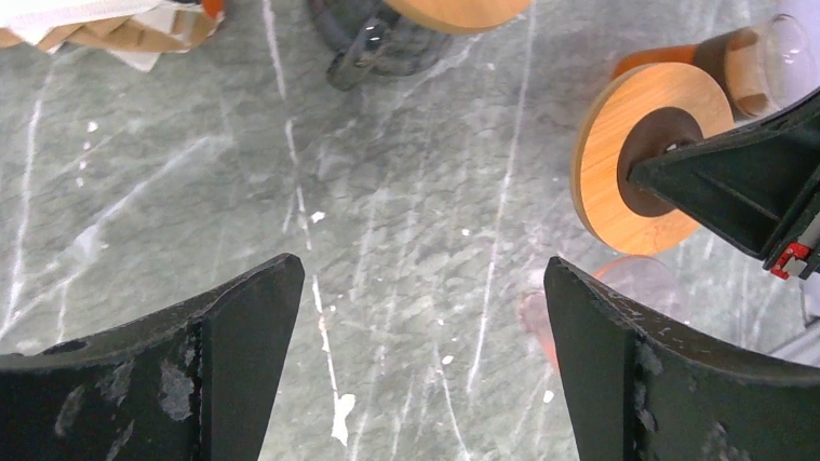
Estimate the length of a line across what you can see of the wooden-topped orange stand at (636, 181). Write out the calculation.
Actual size ≈ 11.7 cm
Edges: (613, 248), (679, 63)
Size in the image = √((679 − 613)² + (248 − 63)²) = 196 px
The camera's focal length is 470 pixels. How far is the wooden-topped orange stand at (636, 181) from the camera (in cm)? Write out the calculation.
Depth = focal length × actual size / size in the image = 470 × 11.7 / 196 = 28.1 cm
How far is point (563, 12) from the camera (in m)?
0.402
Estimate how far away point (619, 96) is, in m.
0.265
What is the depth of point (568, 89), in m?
0.404
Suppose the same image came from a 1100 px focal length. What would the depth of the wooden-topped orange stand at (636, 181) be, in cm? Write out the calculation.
Depth = focal length × actual size / size in the image = 1100 × 11.7 / 196 = 65.7 cm
